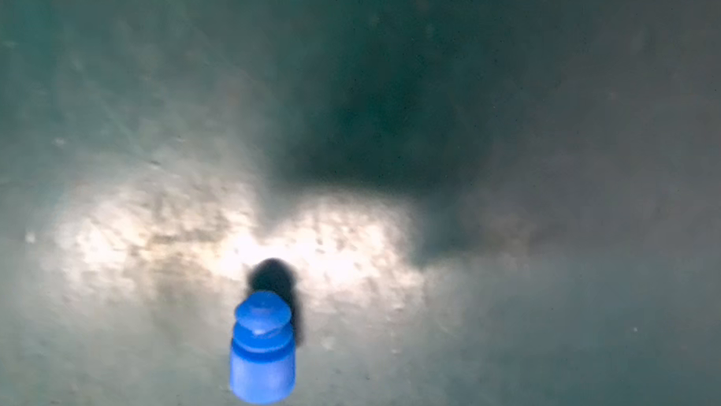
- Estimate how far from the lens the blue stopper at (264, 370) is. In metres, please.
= 0.123
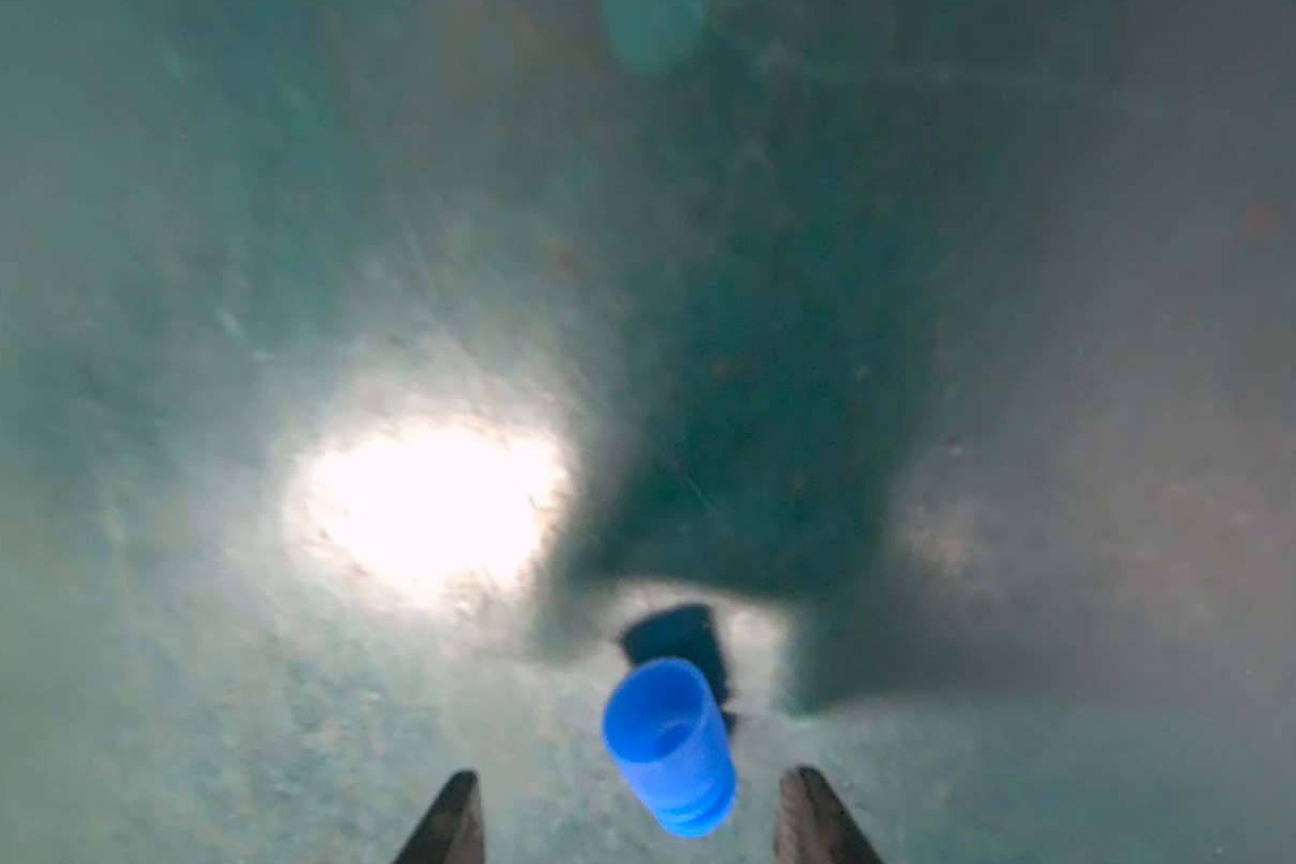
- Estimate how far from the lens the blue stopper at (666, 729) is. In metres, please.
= 0.096
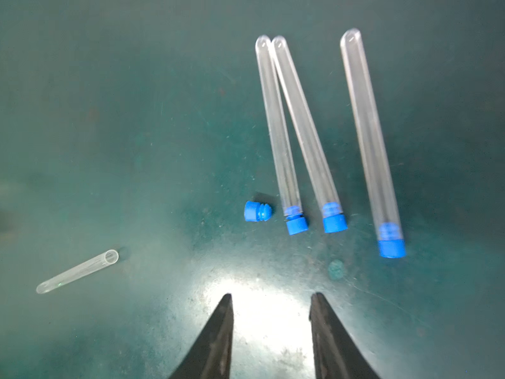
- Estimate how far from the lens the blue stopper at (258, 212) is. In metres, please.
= 0.181
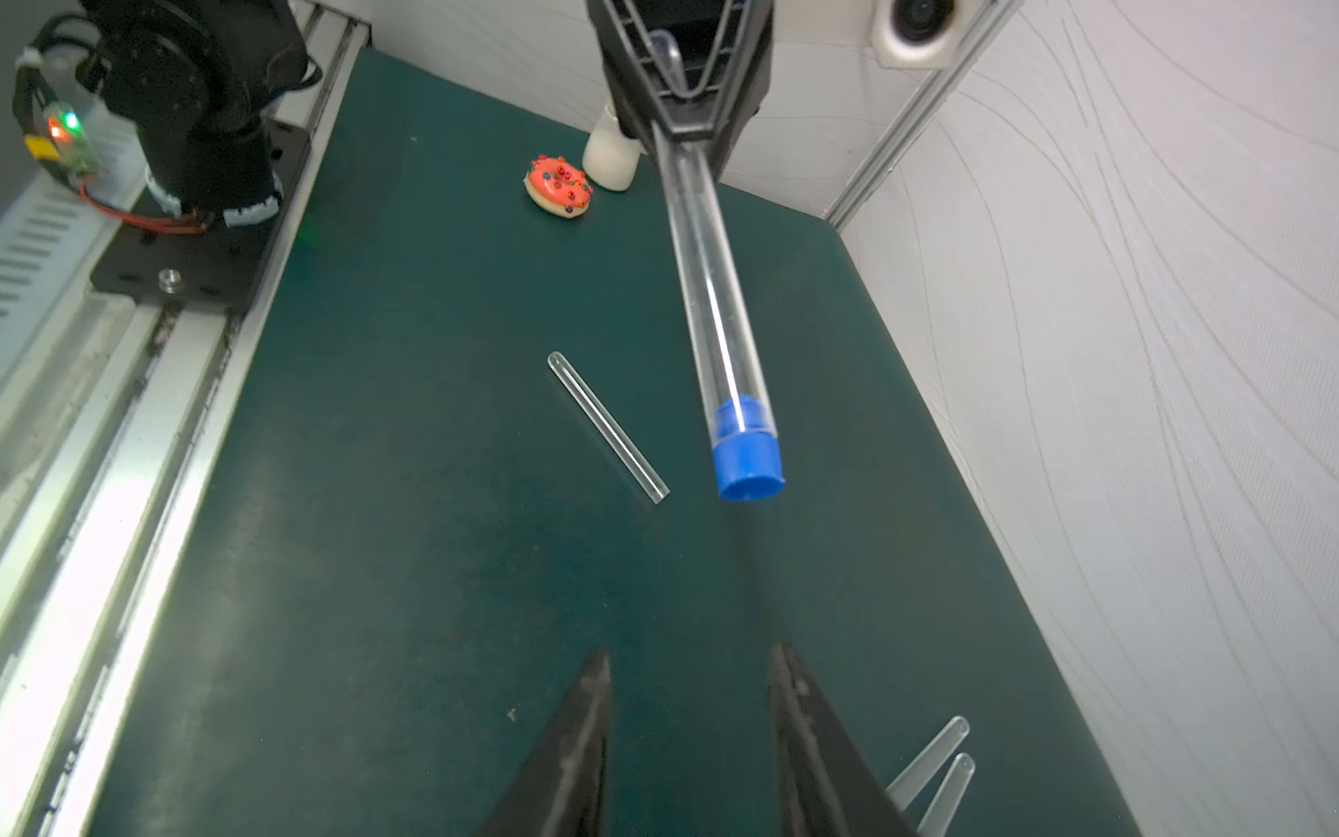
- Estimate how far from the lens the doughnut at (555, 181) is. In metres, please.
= 0.528
